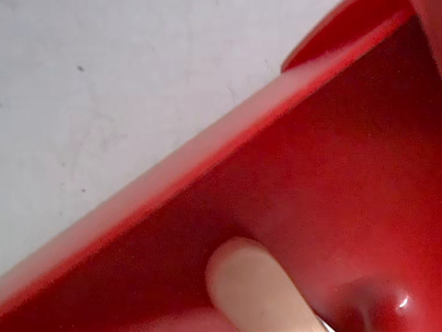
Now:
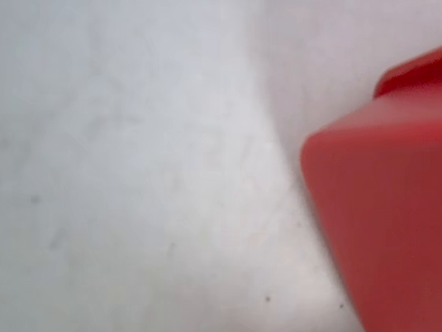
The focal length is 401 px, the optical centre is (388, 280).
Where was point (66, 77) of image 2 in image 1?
[78, 117]
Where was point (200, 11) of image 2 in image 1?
[142, 57]
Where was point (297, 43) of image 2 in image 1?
[213, 56]
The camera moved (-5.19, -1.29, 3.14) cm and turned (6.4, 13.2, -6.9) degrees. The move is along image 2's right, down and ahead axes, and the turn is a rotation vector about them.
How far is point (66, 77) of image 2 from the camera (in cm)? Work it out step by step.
Same point in image 1: (78, 117)
Lens distortion: small, but non-square pixels can throw off triangulation
Estimated depth ≈ 5.3 cm
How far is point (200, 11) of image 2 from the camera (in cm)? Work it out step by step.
Same point in image 1: (142, 57)
Lens distortion: small, but non-square pixels can throw off triangulation
Estimated depth ≈ 6.3 cm
